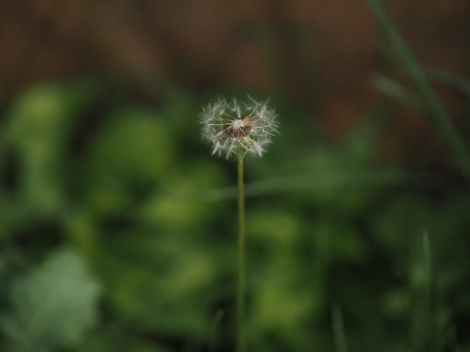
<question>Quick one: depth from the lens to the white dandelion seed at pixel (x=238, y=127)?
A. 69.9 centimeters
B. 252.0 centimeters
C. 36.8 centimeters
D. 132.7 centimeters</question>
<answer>C</answer>
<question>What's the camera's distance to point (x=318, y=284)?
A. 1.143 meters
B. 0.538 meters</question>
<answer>B</answer>
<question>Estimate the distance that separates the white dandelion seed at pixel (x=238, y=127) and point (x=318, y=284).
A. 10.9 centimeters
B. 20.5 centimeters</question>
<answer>B</answer>
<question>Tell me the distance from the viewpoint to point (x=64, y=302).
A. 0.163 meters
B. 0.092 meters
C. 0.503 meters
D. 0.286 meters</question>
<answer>C</answer>
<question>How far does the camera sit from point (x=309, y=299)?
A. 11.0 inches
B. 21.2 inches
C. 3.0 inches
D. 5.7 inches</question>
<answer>B</answer>
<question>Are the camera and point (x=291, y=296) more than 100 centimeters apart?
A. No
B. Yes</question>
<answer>A</answer>
